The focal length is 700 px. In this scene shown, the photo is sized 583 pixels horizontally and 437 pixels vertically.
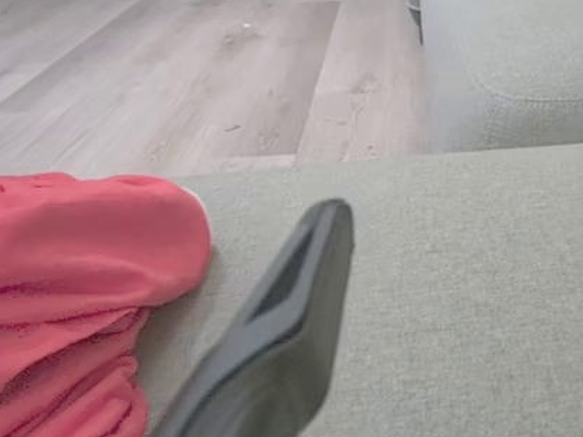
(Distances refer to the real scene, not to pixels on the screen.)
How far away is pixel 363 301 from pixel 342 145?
1087mm

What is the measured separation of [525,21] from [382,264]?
0.542 m

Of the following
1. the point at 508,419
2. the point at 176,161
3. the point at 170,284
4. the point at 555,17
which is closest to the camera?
the point at 508,419

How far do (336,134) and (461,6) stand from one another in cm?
53.0

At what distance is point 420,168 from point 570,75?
289 mm

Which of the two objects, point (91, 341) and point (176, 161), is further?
point (176, 161)

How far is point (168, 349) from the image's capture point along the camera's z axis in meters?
0.338

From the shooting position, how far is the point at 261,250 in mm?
397

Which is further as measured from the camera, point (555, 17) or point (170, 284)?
point (555, 17)

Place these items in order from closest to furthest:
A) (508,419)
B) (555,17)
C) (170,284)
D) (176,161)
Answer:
(508,419), (170,284), (555,17), (176,161)

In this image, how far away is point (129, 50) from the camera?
6.987 ft

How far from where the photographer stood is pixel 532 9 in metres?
0.819

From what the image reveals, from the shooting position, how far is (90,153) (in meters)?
1.521

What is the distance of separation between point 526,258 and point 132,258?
0.183 m

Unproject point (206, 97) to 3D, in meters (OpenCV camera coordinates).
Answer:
(-0.193, -0.290, 1.727)

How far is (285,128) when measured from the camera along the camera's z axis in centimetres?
150.5

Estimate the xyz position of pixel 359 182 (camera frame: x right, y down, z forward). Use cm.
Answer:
(4.4, -2.4, 45.9)

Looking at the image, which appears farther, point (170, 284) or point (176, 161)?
point (176, 161)

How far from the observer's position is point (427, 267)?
0.349 m

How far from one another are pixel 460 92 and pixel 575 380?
0.520m

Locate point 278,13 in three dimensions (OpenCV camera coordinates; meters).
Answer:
(-0.042, -0.681, 2.338)

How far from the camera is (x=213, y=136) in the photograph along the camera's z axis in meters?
1.509

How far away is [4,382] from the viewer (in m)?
0.274
